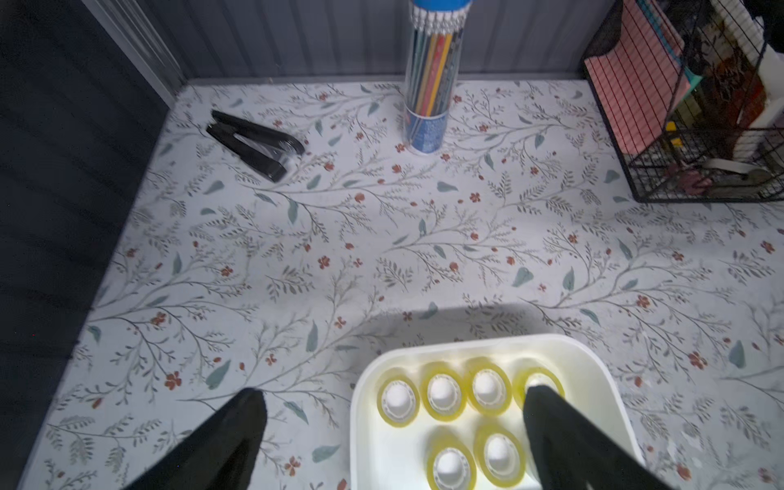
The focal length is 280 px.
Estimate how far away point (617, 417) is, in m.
0.263
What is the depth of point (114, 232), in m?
0.430
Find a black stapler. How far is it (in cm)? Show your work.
Location: (262, 145)
Edge pixels: (240, 159), (261, 126)
Span in pixels = √((261 − 240)² + (159 − 126)²) = 39 px
Physical span ≈ 5.6 cm
Distance = focal length × physical span ÷ span in pixels = 280 × 5.6 ÷ 39 = 40.2 cm
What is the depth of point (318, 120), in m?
0.473
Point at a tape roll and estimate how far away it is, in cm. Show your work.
Location: (499, 455)
Edge pixels: (479, 465), (520, 443)
Span in pixels = √((520 − 479)² + (465 − 443)²) = 47 px
Physical span ≈ 4.6 cm
Distance = focal length × physical span ÷ span in pixels = 280 × 4.6 ÷ 47 = 27.4 cm
